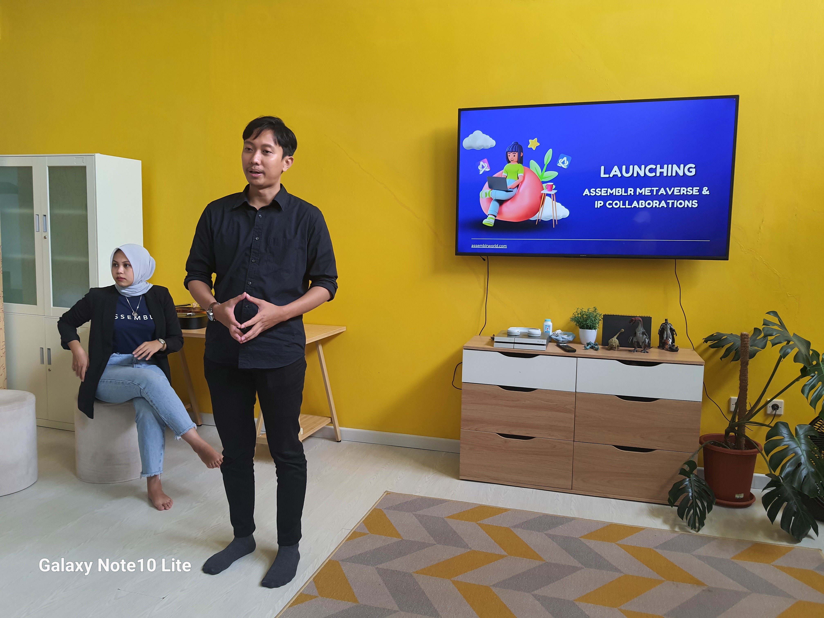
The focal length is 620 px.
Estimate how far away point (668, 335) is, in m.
3.252
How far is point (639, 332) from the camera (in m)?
3.226
